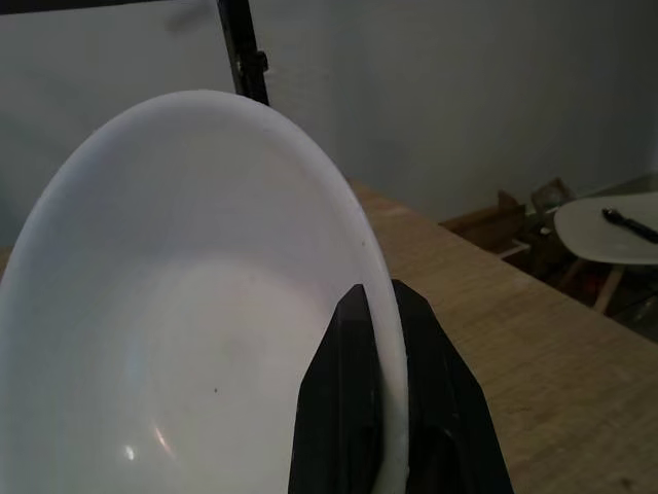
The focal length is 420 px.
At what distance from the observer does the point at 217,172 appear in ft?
0.38

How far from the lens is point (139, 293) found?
5.66 inches

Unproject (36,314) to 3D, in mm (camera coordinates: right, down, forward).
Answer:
(-94, 23, 135)

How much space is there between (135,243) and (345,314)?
0.299 ft

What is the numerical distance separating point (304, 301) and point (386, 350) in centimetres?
4.9

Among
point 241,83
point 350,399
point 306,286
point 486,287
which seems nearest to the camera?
point 350,399

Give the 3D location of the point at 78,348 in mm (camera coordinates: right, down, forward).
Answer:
(-84, 36, 141)

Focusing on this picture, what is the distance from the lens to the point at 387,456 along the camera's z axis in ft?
0.22

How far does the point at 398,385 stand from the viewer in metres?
0.07

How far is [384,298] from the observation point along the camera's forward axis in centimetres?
7.5

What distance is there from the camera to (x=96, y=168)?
122 mm

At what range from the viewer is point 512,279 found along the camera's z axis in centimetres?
30.1

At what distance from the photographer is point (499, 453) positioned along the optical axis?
0.200 feet

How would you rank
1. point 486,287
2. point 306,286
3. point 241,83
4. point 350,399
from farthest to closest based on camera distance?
point 241,83 > point 486,287 > point 306,286 > point 350,399

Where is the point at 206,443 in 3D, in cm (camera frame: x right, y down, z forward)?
(-3.7, 6.2, 12.9)

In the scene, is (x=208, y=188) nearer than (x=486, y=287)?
Yes

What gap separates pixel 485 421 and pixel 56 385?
0.14 metres

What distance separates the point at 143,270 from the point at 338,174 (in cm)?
9.1

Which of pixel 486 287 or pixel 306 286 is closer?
pixel 306 286

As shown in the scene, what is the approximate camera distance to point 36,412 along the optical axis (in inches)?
5.25

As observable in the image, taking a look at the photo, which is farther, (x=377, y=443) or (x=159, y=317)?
(x=159, y=317)

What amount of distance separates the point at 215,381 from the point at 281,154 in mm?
75

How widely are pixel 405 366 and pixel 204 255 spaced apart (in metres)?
0.09
